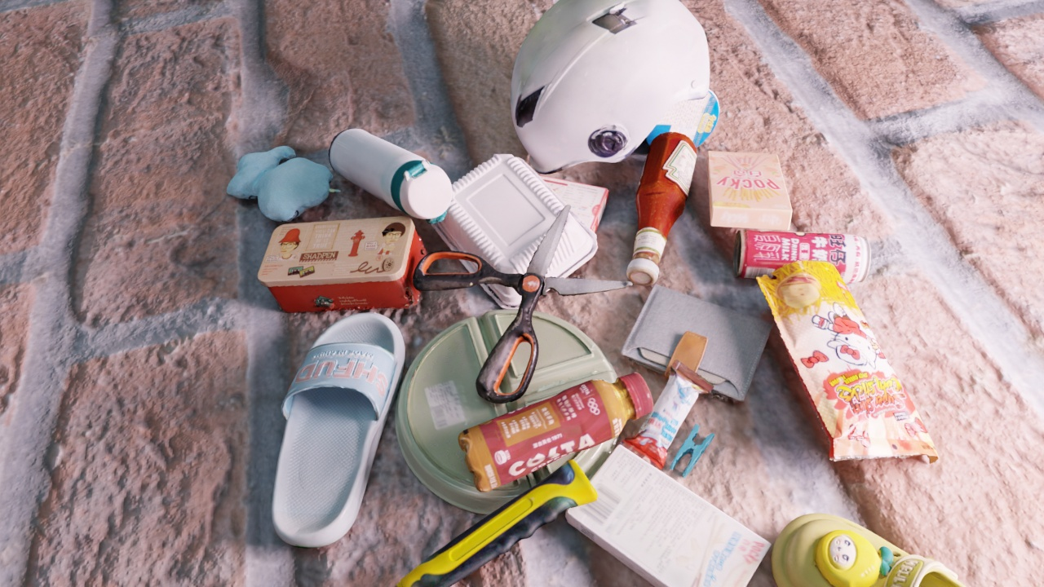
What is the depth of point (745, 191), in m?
0.852
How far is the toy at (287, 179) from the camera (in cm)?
94.4
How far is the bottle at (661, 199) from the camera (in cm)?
86.8
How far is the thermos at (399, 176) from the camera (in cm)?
87.3
